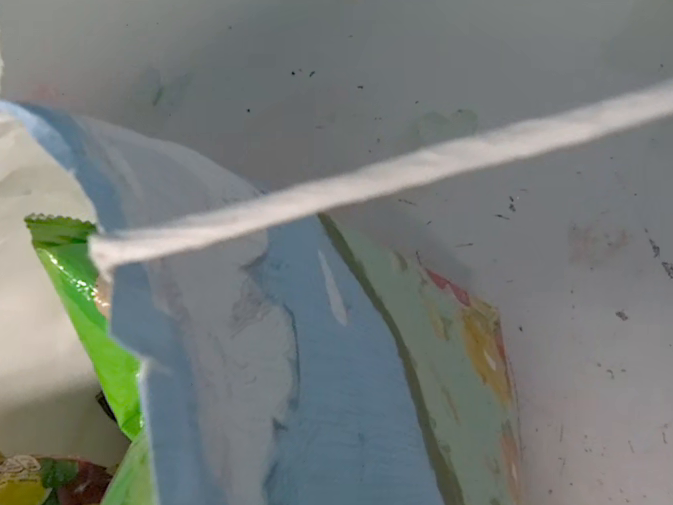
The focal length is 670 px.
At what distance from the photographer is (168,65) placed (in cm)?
48.1

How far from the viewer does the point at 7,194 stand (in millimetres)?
193

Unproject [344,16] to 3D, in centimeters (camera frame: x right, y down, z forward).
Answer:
(0.1, -14.6, 47.3)

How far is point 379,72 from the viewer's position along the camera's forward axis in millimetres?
451

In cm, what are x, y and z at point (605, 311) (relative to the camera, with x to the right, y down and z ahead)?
(13.3, 3.0, 37.3)

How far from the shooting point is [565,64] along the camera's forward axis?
43.6cm

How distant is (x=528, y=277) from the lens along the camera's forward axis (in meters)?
0.386

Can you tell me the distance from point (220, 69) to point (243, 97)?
30mm

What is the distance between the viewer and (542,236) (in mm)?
394

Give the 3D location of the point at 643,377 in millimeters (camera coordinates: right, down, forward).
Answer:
(146, 59, 358)

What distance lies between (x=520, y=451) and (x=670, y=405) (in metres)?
0.071

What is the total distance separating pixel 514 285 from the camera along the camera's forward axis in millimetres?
384

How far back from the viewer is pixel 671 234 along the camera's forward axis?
38.6 cm

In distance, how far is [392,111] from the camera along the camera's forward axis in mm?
438
